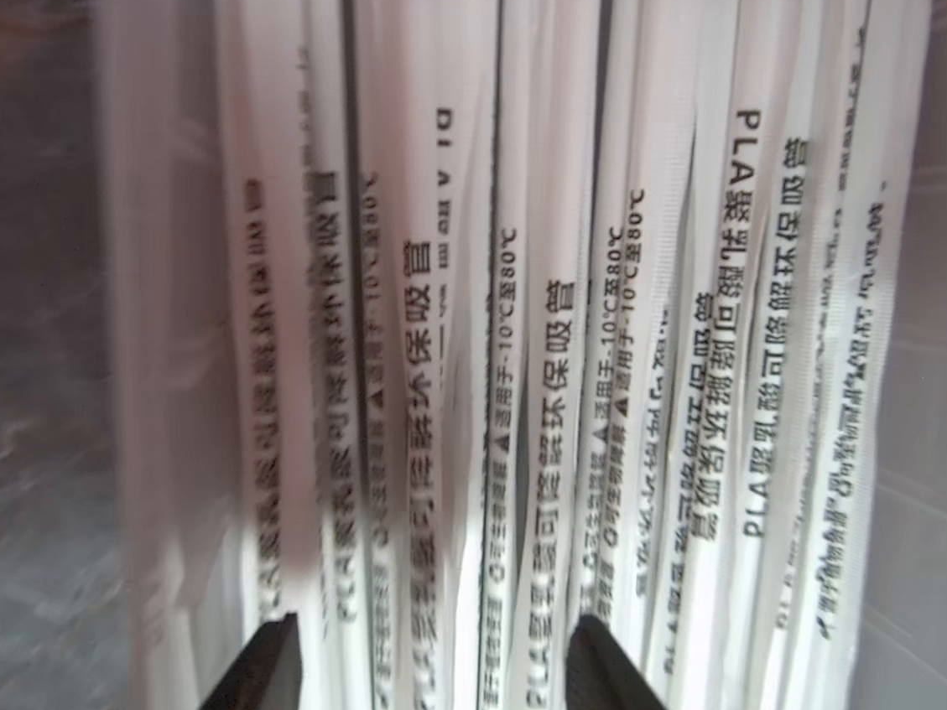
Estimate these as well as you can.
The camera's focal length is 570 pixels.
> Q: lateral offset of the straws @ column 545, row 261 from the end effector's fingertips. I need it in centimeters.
Right 2.4 centimeters.
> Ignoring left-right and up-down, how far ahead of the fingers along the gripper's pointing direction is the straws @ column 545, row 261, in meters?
About 0.047 meters.
